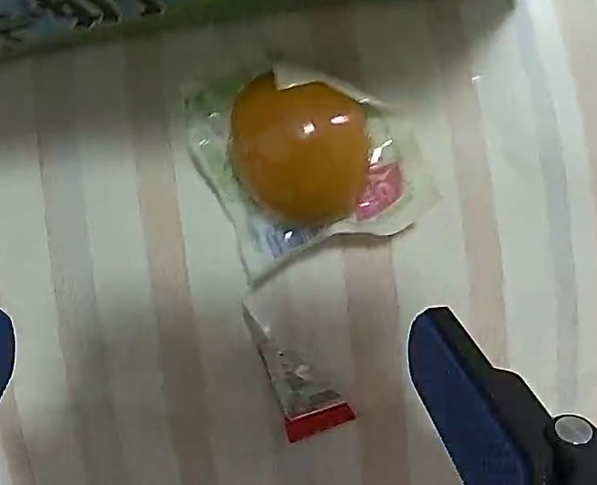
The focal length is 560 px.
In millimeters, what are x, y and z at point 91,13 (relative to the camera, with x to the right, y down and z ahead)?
(-60, -67, 147)

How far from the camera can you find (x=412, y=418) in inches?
6.58

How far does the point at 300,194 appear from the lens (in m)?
0.154

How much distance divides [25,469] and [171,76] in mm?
162

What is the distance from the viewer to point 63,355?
0.604 feet

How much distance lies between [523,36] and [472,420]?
11.8cm

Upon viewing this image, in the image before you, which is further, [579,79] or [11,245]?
[11,245]

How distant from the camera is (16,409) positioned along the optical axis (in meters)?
0.190

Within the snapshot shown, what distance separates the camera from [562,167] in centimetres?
15.4

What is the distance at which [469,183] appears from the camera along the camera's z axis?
159mm

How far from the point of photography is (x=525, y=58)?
0.503 ft

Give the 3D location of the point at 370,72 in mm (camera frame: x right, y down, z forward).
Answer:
(23, -50, 162)

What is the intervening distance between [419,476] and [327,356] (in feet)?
0.170

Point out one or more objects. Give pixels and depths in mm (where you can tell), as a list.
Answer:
- small red-and-white sachet (298,374): 171 mm
- clear-wrapped brown round snack (298,156)

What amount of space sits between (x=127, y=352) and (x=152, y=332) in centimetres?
1.2

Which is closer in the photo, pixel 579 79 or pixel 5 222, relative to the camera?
pixel 579 79

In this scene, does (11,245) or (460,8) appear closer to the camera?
(460,8)

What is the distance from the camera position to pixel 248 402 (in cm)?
17.4
